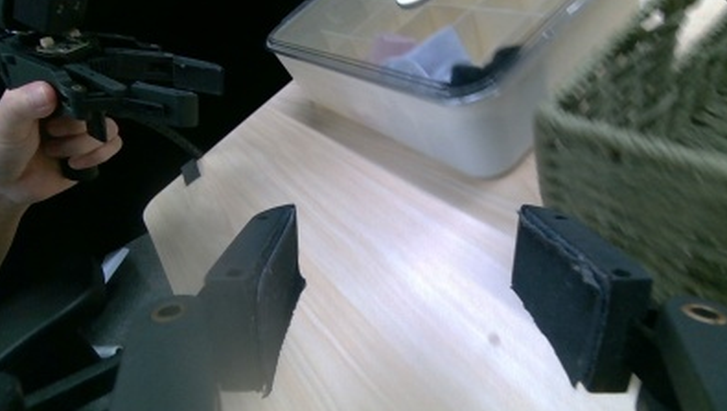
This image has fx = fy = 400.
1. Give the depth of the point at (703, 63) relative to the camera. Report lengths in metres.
0.205 meters.
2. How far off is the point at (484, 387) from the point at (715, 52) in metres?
0.214 meters.
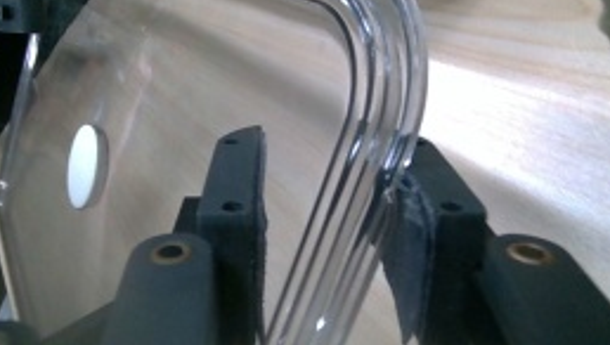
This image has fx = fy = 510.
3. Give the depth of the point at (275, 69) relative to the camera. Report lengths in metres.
0.214 meters.
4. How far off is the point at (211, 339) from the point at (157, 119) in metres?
0.218 meters.
